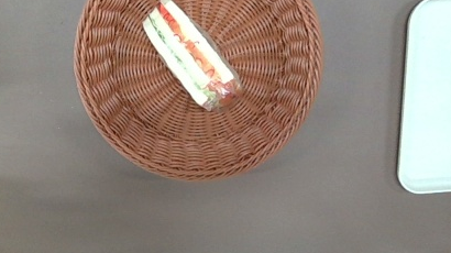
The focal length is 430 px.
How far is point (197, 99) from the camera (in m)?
0.440
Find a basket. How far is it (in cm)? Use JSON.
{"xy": [110, 117], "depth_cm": 53.9}
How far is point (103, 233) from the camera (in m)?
0.632
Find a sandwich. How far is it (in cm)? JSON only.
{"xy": [188, 54], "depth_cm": 46.1}
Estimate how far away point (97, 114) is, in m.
0.524
